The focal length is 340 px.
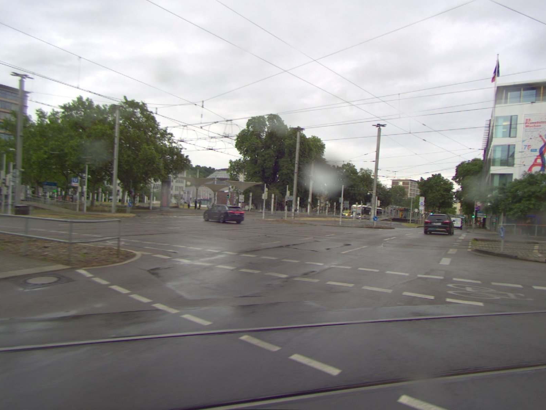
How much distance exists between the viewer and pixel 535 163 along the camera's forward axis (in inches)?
1459

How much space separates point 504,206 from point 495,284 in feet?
101

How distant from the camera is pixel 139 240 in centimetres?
1227

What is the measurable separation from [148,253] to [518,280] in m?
8.68

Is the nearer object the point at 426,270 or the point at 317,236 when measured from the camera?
the point at 426,270

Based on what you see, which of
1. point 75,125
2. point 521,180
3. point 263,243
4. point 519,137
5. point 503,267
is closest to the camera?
point 503,267

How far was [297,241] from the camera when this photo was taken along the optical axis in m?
14.3

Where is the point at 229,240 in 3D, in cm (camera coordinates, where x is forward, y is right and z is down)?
(1339, -177, 136)

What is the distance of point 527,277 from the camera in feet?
24.4

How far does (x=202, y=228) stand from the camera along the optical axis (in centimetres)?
1908

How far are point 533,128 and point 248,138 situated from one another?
175ft

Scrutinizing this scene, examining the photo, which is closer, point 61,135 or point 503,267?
point 503,267

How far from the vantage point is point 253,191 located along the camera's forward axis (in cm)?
7726

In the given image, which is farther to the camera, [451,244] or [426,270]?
[451,244]

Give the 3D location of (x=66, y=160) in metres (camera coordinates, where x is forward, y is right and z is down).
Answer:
(43.55, -27.37, -5.64)

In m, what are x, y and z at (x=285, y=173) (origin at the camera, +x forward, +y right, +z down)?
(78.47, 2.79, -6.98)

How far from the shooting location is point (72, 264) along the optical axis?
23.0ft

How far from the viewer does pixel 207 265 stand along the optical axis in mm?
7766

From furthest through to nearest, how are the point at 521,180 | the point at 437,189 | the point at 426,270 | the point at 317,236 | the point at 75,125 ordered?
the point at 437,189, the point at 75,125, the point at 521,180, the point at 317,236, the point at 426,270

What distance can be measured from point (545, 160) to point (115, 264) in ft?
144

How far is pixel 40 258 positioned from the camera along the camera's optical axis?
294 inches

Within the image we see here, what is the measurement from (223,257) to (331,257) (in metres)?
3.20

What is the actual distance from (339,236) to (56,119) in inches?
2347
